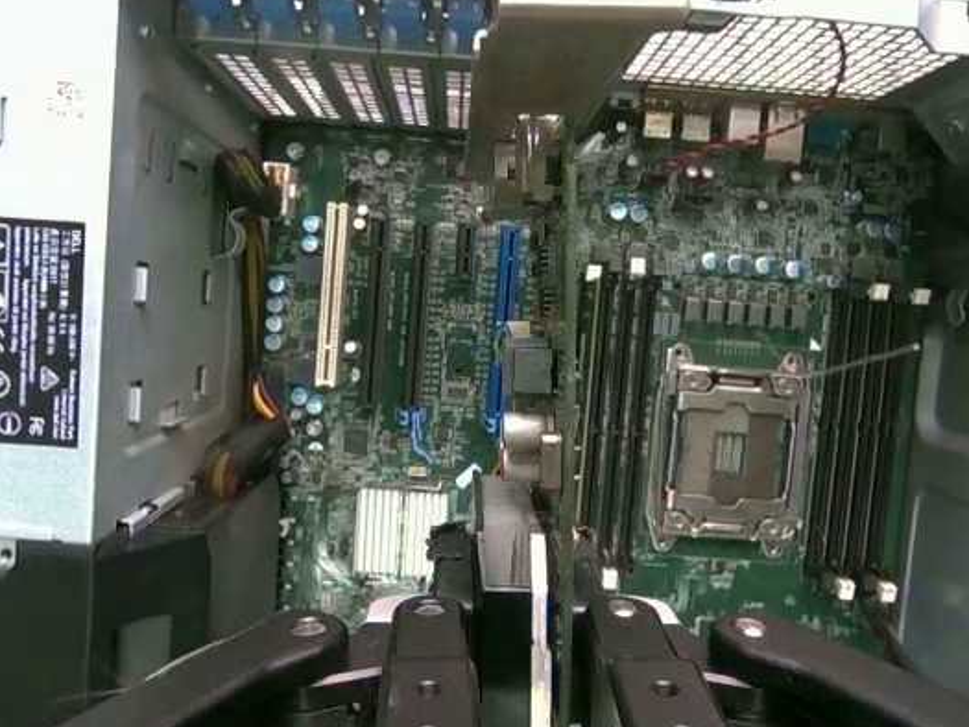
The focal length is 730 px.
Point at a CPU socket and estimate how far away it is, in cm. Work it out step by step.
Position in the image: (731, 425)
Endpoints: (722, 538), (734, 369)
Span in pixels = sqrt((734 - 722)^2 + (538 - 369)^2) = 169 px
Real span: about 8.3 cm
Distance from the camera = focal length * real span / span in pixels = 730 * 8.3 / 169 = 35.9 cm
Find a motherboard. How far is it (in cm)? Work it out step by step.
Position in the image: (752, 301)
Endpoints: (267, 352), (912, 384)
Span in pixels = sqrt((912 - 267)^2 + (384 - 352)^2) = 646 px
Real span: about 31.7 cm
Distance from the camera = focal length * real span / span in pixels = 730 * 31.7 / 646 = 35.8 cm
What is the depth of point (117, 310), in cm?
21.6
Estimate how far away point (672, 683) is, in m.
0.087
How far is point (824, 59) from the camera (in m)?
0.270
